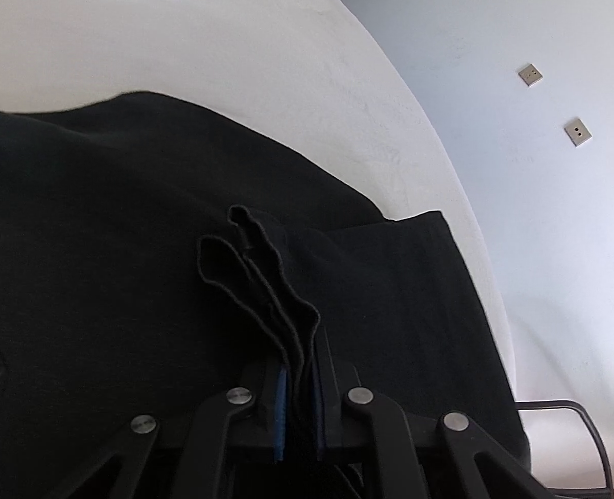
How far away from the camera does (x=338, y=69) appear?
13.79 inches

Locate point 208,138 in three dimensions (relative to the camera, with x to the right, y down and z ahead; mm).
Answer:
(-52, -59, 152)

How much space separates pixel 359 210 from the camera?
0.193 m

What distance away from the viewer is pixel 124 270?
0.101 meters

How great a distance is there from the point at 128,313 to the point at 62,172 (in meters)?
0.066

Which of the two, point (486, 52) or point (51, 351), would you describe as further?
point (486, 52)

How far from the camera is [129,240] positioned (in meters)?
0.106

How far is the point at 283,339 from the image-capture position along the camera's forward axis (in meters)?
0.104

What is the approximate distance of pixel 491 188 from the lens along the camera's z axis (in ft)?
3.901

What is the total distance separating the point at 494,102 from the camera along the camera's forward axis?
1.169 m

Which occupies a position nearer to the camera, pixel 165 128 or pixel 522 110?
pixel 165 128

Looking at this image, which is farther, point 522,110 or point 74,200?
point 522,110

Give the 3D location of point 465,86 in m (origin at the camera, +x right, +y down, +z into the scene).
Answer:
(0.812, -0.832, 1.293)

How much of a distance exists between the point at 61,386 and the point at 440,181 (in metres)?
0.412

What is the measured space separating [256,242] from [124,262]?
0.053 m

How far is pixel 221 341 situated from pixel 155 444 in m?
0.054

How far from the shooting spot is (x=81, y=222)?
0.097 metres

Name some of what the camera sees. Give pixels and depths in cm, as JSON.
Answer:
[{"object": "white bed", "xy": [142, 26], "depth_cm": 17.7}]
